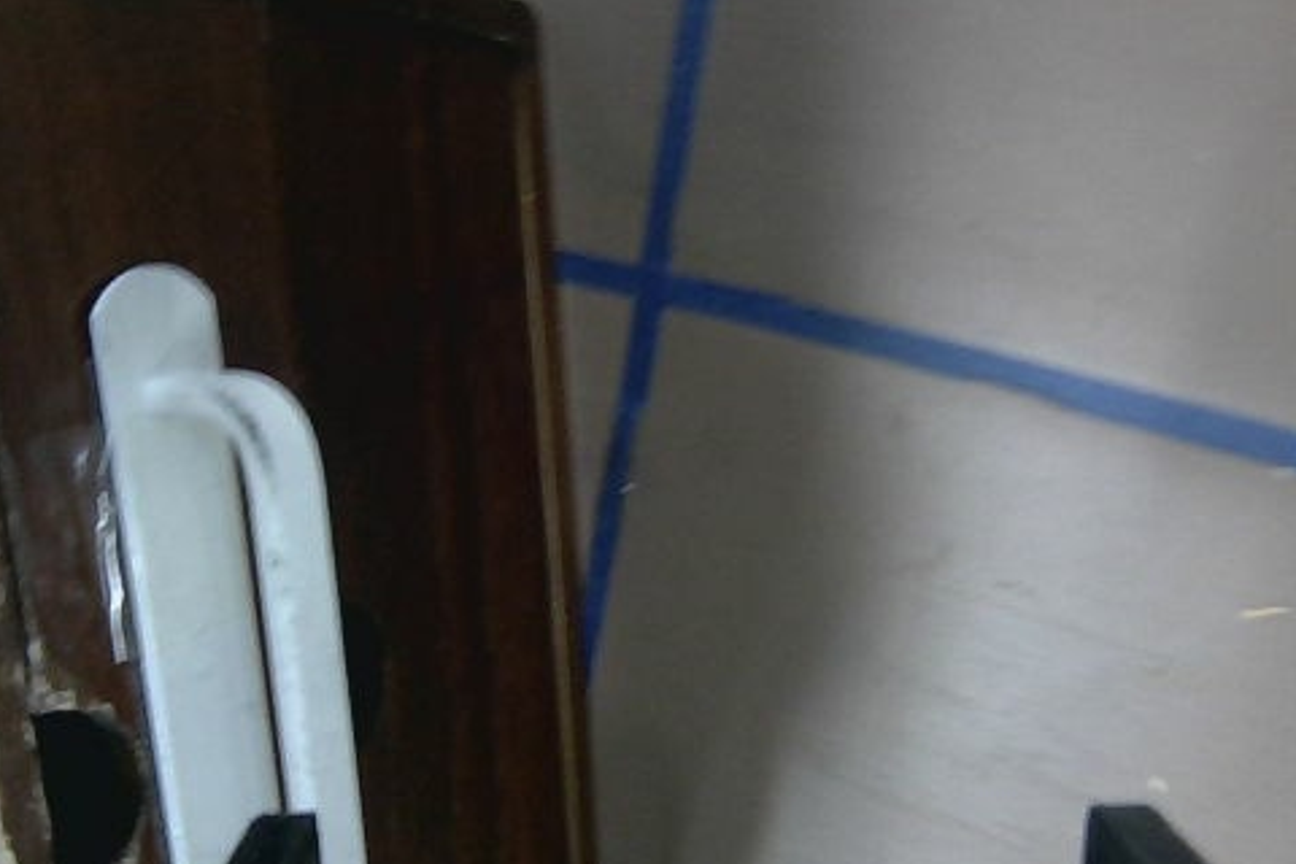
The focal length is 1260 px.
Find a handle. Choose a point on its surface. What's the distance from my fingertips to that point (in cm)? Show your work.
Where the fingertips would meet: at (698, 839), depth ≈ 15.9 cm
Handle: at (193, 427), depth ≈ 25.0 cm
Ahead = object depth − fingertip depth = 25.0 − 15.9 = 9.1 cm
Right of the fingertips ≈ -9.3 cm
Down from the fingertips ≈ -5.9 cm
Total distance = √(ahead² + right² + down²) = √(9.1² + (-9.3)² + (-5.9)²) = 14.3 cm
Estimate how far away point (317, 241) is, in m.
0.289
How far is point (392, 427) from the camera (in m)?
0.317
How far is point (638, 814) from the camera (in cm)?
40.9
